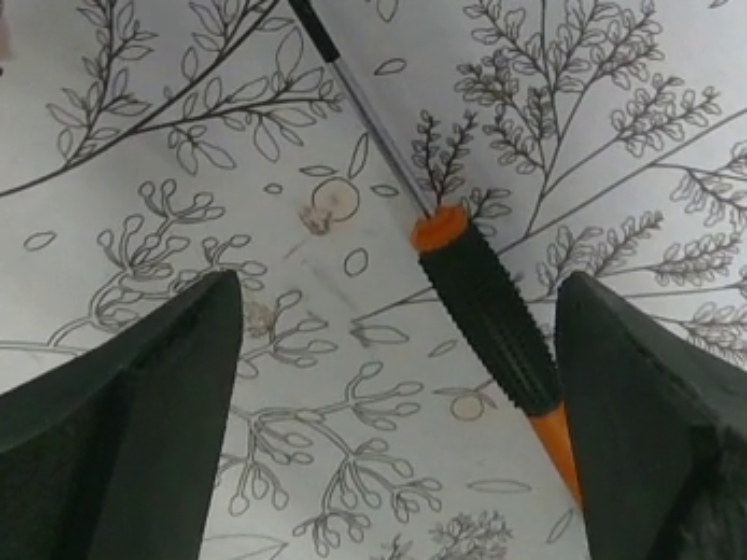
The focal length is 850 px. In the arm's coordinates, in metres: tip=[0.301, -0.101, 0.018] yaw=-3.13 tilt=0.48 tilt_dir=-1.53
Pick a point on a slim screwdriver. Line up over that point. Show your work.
Slim screwdriver: pixel (457, 285)
Spot straight below the gripper: (397, 251)
Error right in the picture ~ 0.011 m
Error up in the picture ~ -0.002 m
Picture right, in the arm's axes = (cos(yaw), sin(yaw)) = (cos(-3.13), sin(-3.13)) = (-1.000, -0.012)
Picture up, in the arm's axes = (-sin(yaw), cos(yaw)) = (0.012, -1.000)
Move = error right * picture right + error up * picture up = 0.011 * (-1.000, -0.012) + (-0.002) * (0.012, -1.000) = (-0.011, 0.002) m
Goal = tip + move = (0.301, -0.101) + (-0.011, 0.002) = (0.290, -0.099) m
Length of the move = sqrt((-0.011)**2 + 0.002**2) = 0.011 m
Lined up already (within 0.02 m)? 0.011 < 0.02, so yes
